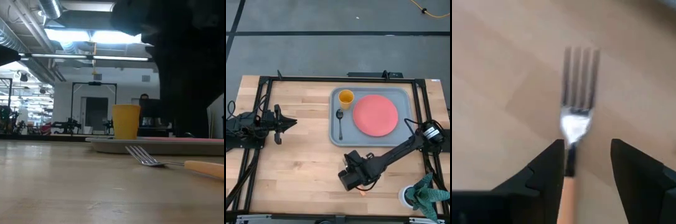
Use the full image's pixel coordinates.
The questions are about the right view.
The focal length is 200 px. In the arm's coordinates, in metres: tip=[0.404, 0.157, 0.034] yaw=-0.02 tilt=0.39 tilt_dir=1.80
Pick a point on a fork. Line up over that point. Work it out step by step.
Fork: pixel (576, 118)
Where the gripper would land: (591, 136)
Gap right in the picture ≈ -0.011 m
Gap up in the picture ≈ 0.014 m
Picture right, in the arm's axes = (cos(yaw), sin(yaw)) = (cos(-0.02), sin(-0.02)) = (1.000, -0.020)
Picture up, in the arm's axes = (-sin(yaw), cos(yaw)) = (0.020, 1.000)
Move = gap right * picture right + gap up * picture up = -0.011 * (1.000, -0.020) + 0.014 * (0.020, 1.000) = (-0.011, 0.014) m
Target = tip + move = (0.404, 0.157) + (-0.011, 0.014) = (0.393, 0.171) m
Distance to move = sqrt((-0.011)^2 + 0.014^2) = 0.018 m
Lined up before the move (within 0.02 m)? 0.018 < 0.02, so yes
